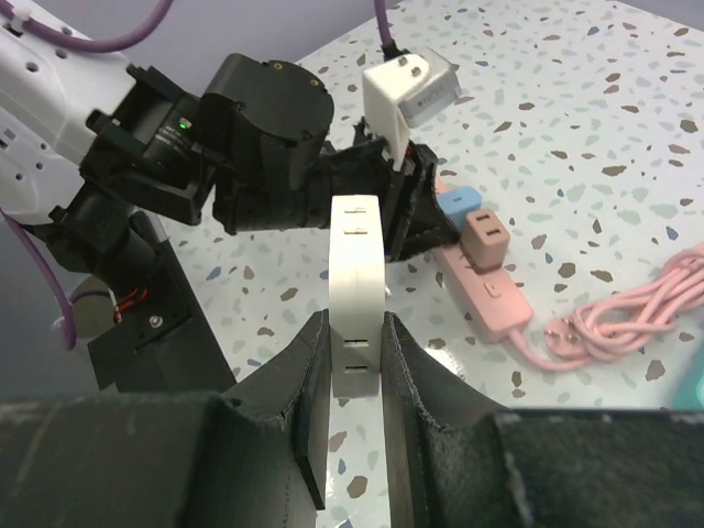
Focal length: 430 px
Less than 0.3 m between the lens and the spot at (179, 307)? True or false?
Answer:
False
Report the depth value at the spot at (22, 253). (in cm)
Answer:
Seen from the camera, the spot at (22, 253) lies at a depth of 59.2 cm.
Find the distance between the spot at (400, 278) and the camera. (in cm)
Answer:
From the lens, the spot at (400, 278) is about 44.6 cm away.
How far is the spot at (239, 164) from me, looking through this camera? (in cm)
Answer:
The range from the camera to the spot at (239, 164) is 25.8 cm.
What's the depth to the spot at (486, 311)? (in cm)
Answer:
From the lens, the spot at (486, 311) is about 37.5 cm away.
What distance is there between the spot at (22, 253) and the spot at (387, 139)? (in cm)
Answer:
Measured in 3D, the distance from the spot at (22, 253) to the spot at (387, 139) is 57.1 cm.
